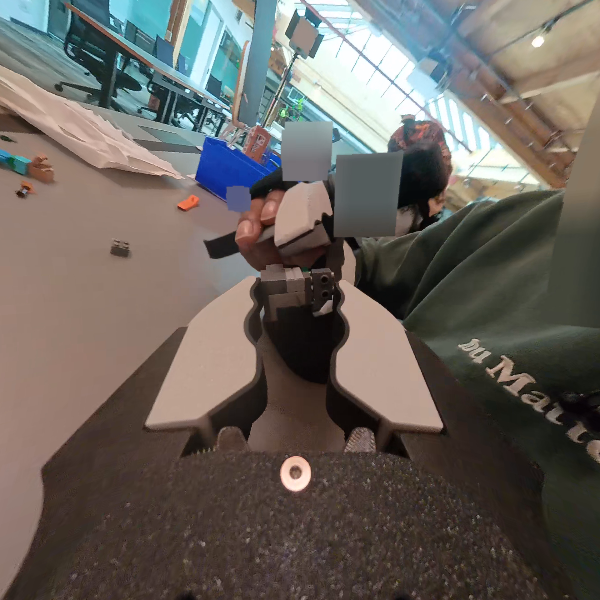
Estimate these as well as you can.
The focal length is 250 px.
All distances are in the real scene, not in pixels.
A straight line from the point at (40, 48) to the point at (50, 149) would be 537 cm long.
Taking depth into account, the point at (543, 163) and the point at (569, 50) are 201 cm apart.
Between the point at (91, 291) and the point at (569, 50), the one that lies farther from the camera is the point at (569, 50).
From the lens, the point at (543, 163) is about 451 cm away.
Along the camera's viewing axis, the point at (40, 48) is 338 cm out.
